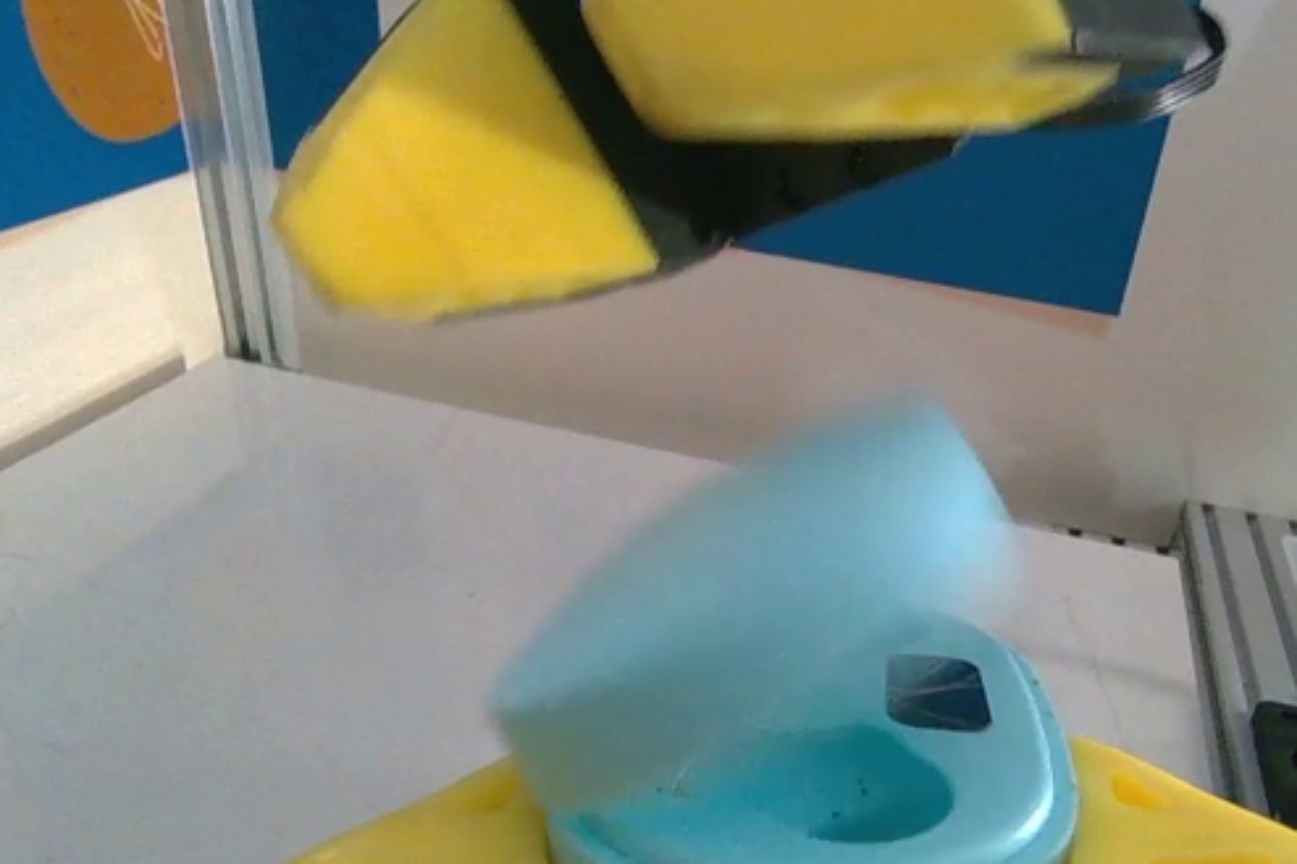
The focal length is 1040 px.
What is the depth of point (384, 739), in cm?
46.5
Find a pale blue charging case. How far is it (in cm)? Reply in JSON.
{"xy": [807, 786], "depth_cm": 7.3}
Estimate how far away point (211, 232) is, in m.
0.774
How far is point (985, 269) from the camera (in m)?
0.690
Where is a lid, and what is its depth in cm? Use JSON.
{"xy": [707, 639], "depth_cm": 6.9}
